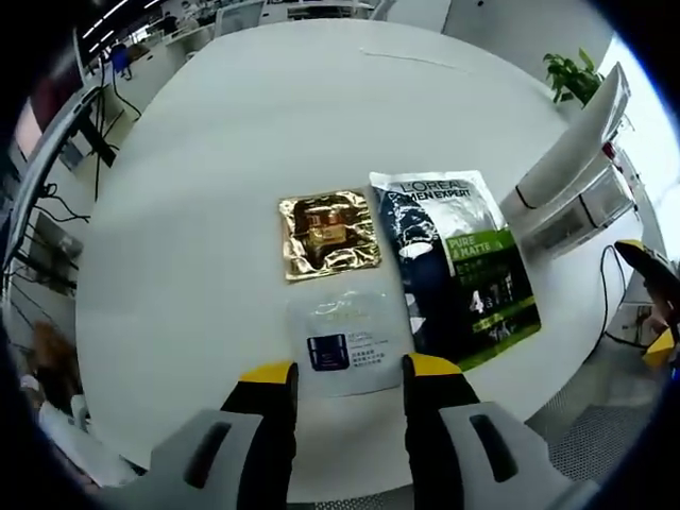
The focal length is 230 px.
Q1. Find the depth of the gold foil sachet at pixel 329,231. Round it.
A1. It's about 15 cm away.

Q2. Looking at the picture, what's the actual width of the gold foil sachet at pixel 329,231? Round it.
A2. My estimate is 6 cm.

